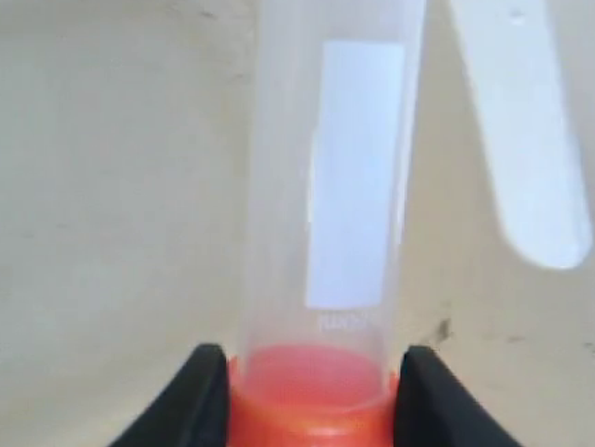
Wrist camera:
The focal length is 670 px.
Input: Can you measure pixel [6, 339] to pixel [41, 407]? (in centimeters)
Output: Around 2.4 centimeters.
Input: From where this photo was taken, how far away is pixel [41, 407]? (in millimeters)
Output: Pixel [41, 407] sits about 208 millimeters away.
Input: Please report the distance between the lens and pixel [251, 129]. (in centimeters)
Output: Its depth is about 22.5 centimeters.
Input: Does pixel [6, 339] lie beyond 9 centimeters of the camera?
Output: yes
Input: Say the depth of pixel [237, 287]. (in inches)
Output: Somewhere near 9.2 inches.
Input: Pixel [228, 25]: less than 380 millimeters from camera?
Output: yes
